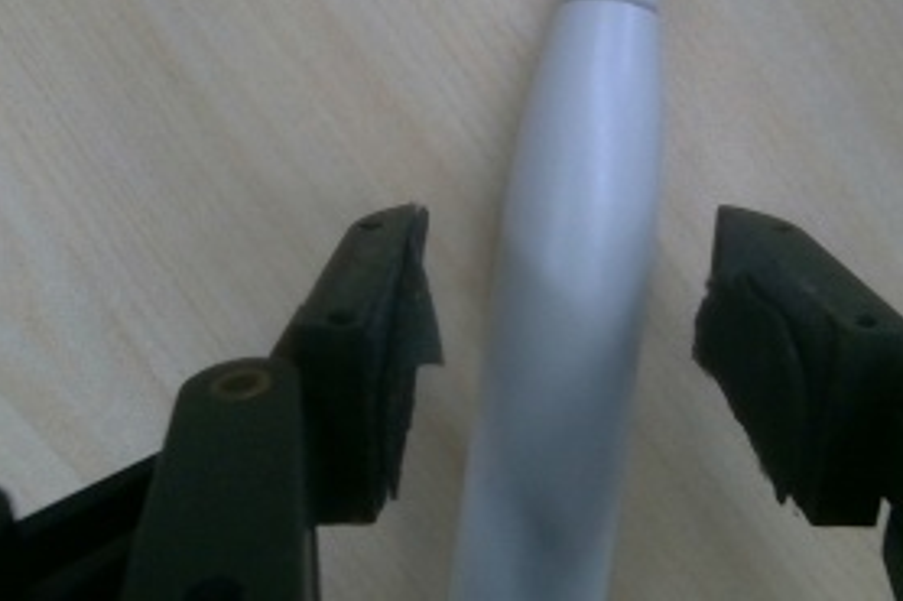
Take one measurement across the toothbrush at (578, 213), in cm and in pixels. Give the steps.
True size: about 2.3 cm
Endpoints: (506, 203), (654, 224)
Apparent size = sqrt((654 - 506)^2 + (224 - 203)^2) = 149 px
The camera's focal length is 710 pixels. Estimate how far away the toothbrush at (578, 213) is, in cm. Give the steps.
Depth = focal length * true size / apparent size = 710 * 2.3 / 149 = 11.0 cm
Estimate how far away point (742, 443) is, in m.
0.129
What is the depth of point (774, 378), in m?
0.079
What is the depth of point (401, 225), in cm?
9.1
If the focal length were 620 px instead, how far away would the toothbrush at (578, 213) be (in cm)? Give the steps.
Depth = focal length * true size / apparent size = 620 * 2.3 / 149 = 9.6 cm
